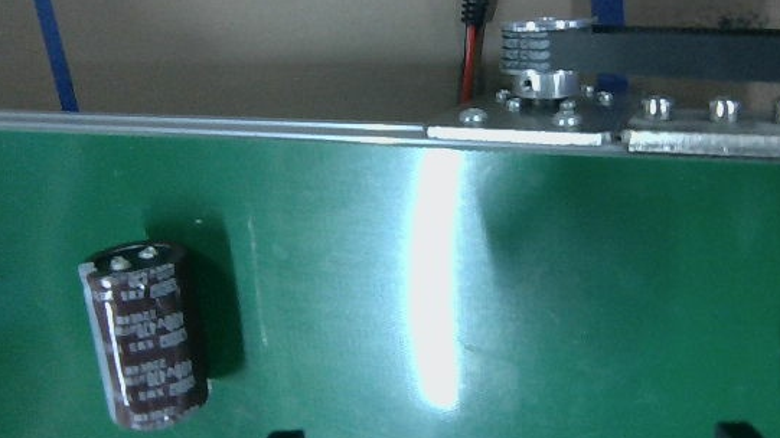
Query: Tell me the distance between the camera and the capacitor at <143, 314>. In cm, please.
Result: Approx. 19.7 cm
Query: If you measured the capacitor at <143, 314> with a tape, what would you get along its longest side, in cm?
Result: Approx. 5.8 cm
